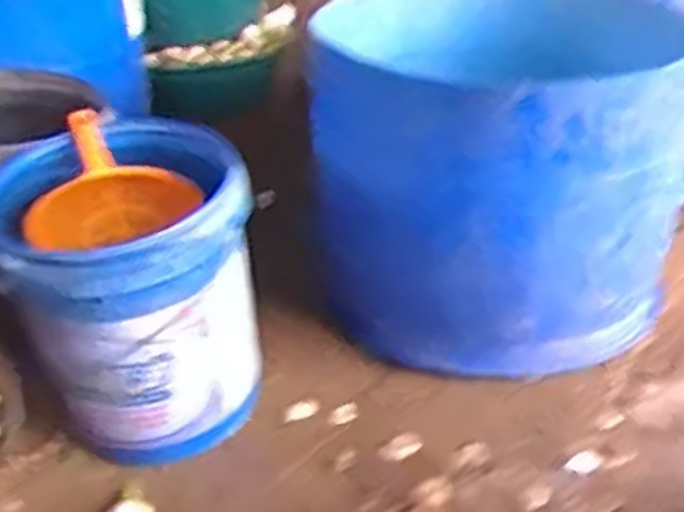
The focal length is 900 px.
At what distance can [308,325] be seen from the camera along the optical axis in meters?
1.50

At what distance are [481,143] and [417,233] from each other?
19.6 centimetres

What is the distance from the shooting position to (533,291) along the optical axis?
128.4 cm

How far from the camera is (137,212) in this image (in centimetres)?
116.2

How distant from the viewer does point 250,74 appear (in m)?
2.26

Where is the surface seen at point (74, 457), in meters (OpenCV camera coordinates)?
(-0.376, 0.284, 1.276)

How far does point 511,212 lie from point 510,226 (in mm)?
21

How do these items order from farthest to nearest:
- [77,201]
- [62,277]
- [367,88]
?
1. [367,88]
2. [77,201]
3. [62,277]

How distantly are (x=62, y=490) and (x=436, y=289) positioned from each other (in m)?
0.60

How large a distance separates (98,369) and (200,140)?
1.275ft

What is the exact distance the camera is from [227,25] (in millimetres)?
2212

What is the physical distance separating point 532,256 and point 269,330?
45.3 cm

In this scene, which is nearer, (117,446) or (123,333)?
(123,333)

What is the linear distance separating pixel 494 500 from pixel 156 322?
1.585 feet

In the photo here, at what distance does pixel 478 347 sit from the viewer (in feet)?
4.43

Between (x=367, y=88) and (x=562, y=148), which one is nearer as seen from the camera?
(x=562, y=148)

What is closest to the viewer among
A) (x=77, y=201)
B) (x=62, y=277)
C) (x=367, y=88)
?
(x=62, y=277)

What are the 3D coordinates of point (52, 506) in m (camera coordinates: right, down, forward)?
(-0.377, 0.327, 1.182)

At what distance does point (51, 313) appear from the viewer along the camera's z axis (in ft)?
3.48

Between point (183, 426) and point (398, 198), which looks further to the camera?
point (398, 198)

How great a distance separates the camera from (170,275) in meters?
1.04

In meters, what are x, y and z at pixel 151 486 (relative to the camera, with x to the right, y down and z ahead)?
(-0.255, 0.308, 1.211)

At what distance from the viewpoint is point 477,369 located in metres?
1.37
